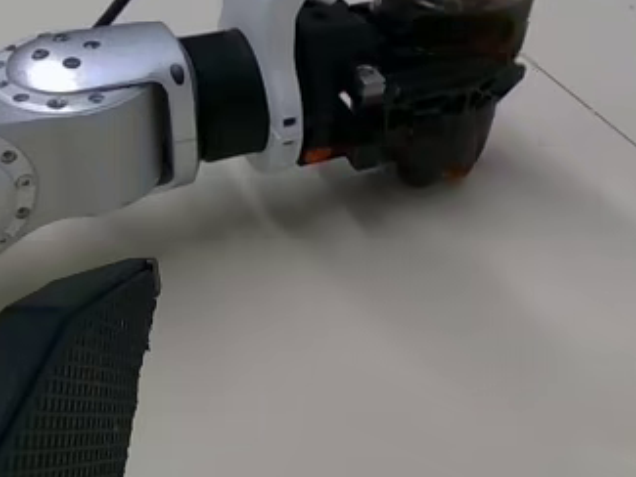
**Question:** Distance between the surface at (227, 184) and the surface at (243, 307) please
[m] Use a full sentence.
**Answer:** The estimated distance from the surface at (243, 307) to the surface at (227, 184) is 0.074 metres.

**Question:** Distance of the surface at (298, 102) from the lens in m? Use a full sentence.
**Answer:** Measured from the camera, the surface at (298, 102) is 0.269 metres away.

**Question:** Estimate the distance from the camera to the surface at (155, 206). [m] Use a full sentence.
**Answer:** Seen from the camera, the surface at (155, 206) lies at a depth of 0.324 metres.

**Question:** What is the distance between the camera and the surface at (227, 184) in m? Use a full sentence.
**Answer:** From the look of it, the surface at (227, 184) is 0.338 metres from the camera.

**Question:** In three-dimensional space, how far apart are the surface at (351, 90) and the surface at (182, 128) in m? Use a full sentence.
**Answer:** The distance separating the surface at (351, 90) and the surface at (182, 128) is roughly 0.062 metres.

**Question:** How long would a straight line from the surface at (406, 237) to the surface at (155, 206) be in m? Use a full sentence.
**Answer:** The surface at (406, 237) and the surface at (155, 206) sit about 0.105 metres from each other.

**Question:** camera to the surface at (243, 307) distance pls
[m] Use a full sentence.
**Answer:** The photo places the surface at (243, 307) at a depth of 0.284 metres.

